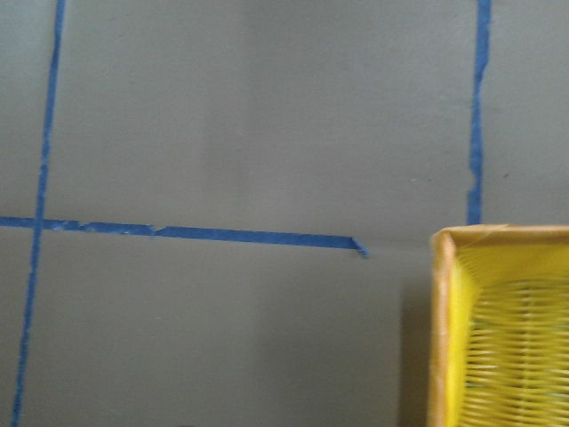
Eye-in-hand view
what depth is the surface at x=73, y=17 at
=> 419mm
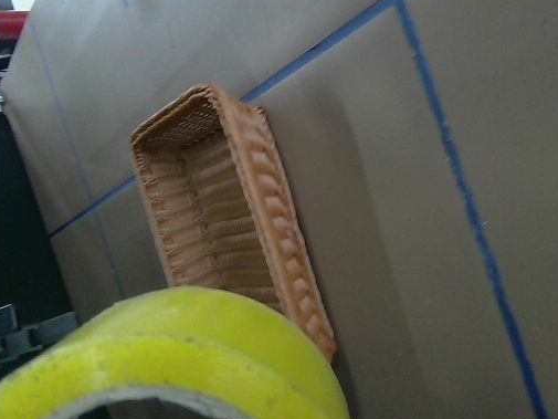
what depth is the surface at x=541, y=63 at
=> 316mm
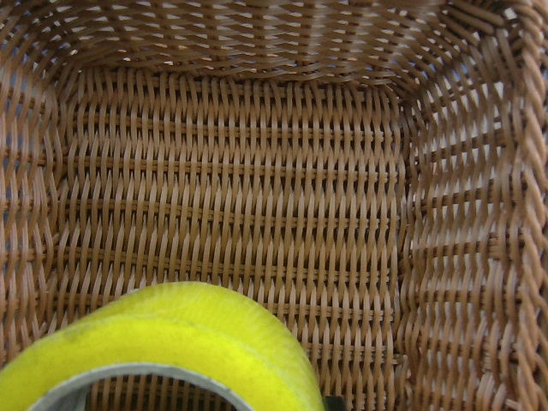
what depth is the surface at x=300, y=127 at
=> 210mm
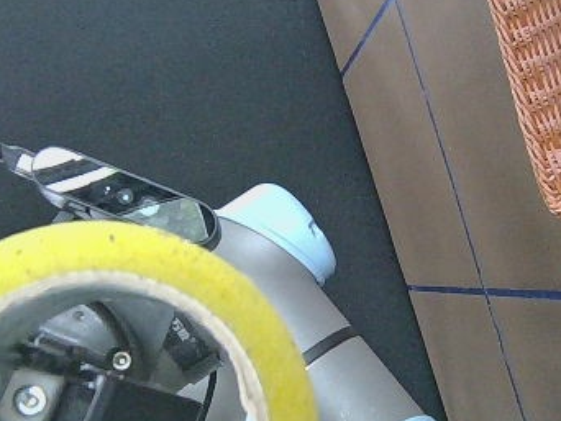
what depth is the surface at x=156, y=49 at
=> 1382mm
